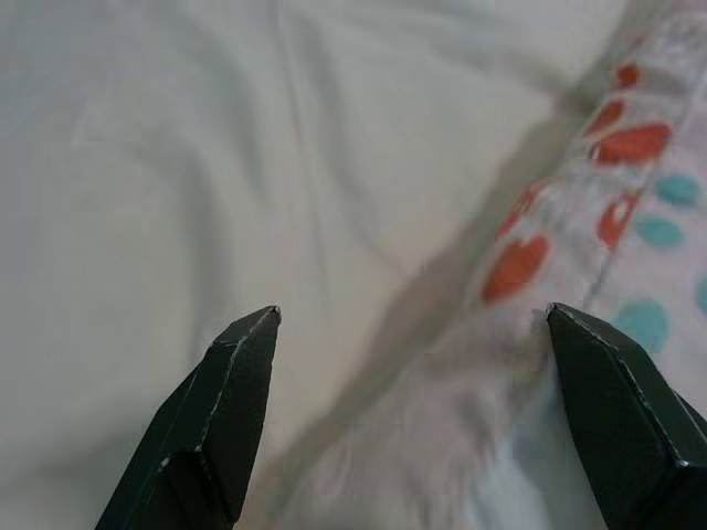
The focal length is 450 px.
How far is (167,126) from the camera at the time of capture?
0.292 metres

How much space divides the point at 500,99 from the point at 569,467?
0.935ft

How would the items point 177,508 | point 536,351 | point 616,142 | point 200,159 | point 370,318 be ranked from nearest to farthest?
point 177,508
point 536,351
point 616,142
point 370,318
point 200,159

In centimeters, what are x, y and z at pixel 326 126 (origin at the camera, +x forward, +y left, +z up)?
(29.7, 2.2, 9.3)

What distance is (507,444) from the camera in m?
0.095

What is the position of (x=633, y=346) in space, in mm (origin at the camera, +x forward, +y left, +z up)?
(83, -51, -15)

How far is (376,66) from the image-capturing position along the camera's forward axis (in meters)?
0.341

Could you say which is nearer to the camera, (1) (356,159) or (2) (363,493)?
(2) (363,493)

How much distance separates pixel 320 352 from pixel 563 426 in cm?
12.5

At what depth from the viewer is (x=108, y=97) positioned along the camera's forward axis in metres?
0.310

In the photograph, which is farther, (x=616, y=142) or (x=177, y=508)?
(x=616, y=142)

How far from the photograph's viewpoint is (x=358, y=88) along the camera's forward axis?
0.324m

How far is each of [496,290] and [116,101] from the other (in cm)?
30.2

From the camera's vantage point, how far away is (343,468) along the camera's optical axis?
111 mm

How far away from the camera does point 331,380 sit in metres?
0.196

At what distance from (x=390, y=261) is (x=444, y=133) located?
0.115m

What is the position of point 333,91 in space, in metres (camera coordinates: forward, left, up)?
(0.322, 0.019, 0.126)

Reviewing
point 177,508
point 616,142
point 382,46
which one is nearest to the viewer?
point 177,508

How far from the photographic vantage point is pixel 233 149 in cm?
27.9

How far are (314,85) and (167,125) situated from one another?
107 millimetres

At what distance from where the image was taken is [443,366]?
11.6cm

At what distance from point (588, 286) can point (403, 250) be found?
0.121 m
